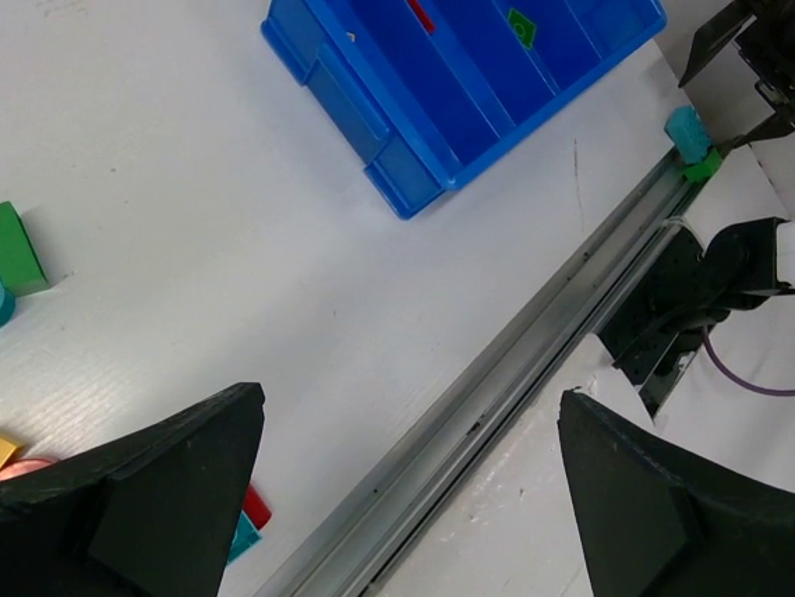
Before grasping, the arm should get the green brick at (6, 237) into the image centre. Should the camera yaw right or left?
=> left
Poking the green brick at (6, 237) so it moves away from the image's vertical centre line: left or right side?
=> right
